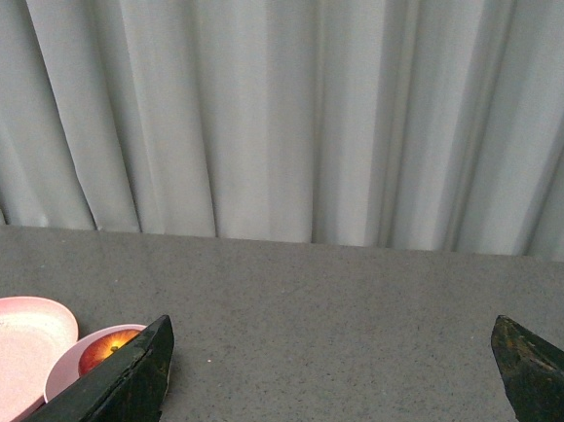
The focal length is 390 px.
Input: Before approaching the apple located at (110, 342), how far must I move horizontally and vertically to be lined up? Roughly is fine.
Output: 0.21 meters left; 0.23 meters down.
Input: Depth reading at the apple located at (110, 342)? Roughly is fine.
Output: About 0.41 meters.
